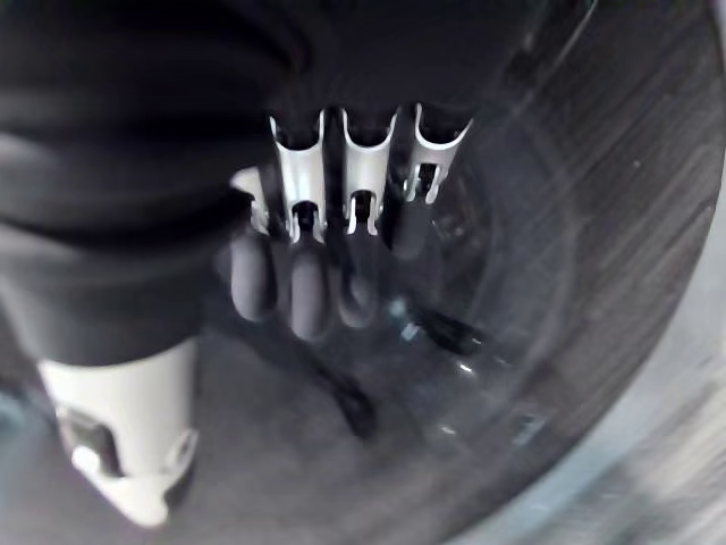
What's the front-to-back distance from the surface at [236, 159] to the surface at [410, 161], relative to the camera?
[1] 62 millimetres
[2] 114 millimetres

1

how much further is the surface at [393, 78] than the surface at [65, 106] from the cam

31 millimetres

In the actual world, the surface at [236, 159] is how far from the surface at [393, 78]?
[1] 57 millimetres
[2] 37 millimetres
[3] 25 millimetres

2

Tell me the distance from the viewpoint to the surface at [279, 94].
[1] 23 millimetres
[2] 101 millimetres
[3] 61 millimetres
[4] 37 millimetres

3

